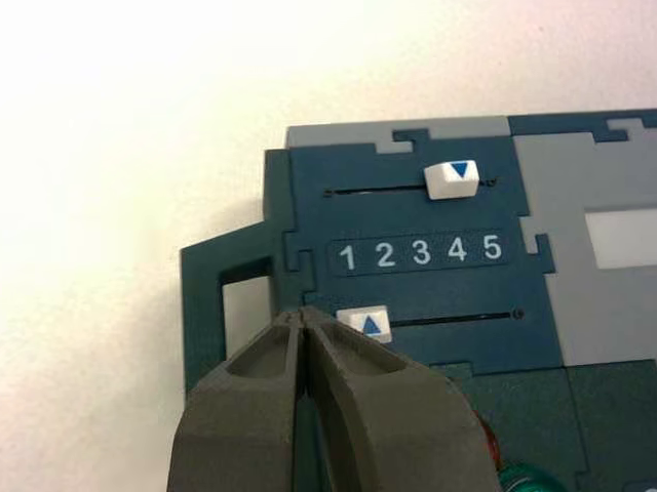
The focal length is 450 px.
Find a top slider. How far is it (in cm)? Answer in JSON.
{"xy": [452, 179], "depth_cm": 17.2}
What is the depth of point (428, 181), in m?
0.18
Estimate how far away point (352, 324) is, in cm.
16.2
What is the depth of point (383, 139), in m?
0.19
